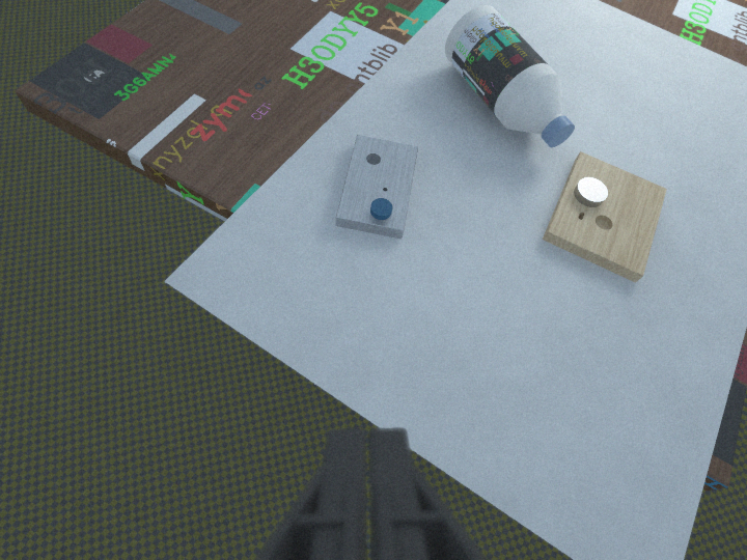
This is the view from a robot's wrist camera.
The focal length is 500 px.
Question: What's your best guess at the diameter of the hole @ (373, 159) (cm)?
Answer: around 1.4 cm

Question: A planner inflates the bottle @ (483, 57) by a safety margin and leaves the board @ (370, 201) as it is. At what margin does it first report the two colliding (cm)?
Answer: around 9.5 cm

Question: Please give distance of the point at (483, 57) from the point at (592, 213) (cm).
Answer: around 19.4 cm

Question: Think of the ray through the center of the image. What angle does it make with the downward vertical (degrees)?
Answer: around 29 deg

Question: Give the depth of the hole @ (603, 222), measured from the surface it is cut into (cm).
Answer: around 0.6 cm

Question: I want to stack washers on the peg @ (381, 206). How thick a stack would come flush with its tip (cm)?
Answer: around 0.7 cm

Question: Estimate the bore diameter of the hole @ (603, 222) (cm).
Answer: around 1.7 cm

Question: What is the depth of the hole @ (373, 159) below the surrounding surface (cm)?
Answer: around 0.8 cm

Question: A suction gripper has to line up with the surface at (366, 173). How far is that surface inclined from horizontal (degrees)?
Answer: around 0 deg

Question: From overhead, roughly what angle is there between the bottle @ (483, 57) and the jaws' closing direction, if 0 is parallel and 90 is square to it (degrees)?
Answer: around 63 deg

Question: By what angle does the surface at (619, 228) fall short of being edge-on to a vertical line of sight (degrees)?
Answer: around 90 deg

